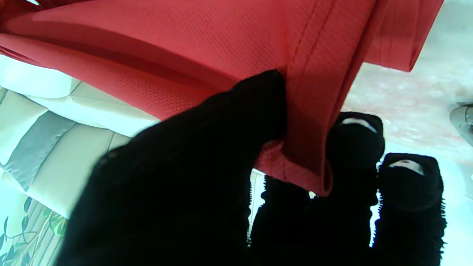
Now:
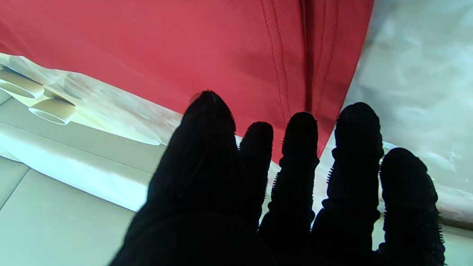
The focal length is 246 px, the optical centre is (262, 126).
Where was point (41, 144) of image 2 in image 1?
[117, 109]
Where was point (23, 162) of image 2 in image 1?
[108, 128]
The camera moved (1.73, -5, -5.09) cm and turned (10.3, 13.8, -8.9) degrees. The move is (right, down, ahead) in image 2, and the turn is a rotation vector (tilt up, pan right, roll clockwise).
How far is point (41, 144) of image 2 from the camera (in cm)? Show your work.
Match in image 1: (117, 109)
Lens distortion: small
Corrected for the turn = (117, 109) rotated by (-10.3, -13.8, 8.9) degrees = (25, 123)
Shift in y = 123 - 144 = -21 px
Pixels from centre = 123 - 126 = -3 px
Depth = (focal length * move down - pixels from centre * move ahead) / shift = (246 * (-5) - (-3) * (-5.09)) / (-21) = (-1230 - 15.27) / (-21) = -1245.27 / (-21) = 59.3 cm
